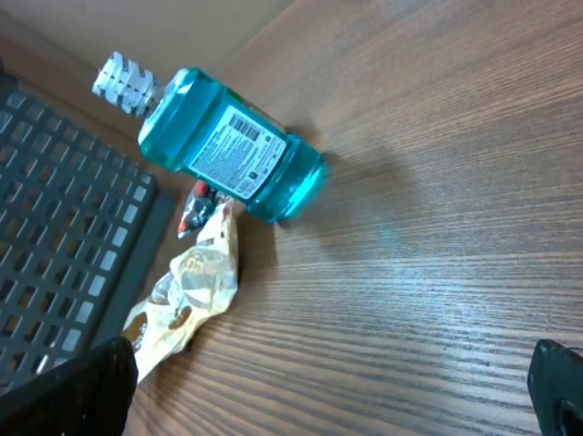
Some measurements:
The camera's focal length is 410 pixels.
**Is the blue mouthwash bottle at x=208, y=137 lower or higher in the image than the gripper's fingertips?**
higher

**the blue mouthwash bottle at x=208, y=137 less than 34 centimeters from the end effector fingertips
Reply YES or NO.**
YES

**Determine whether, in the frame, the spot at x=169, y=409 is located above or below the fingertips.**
below

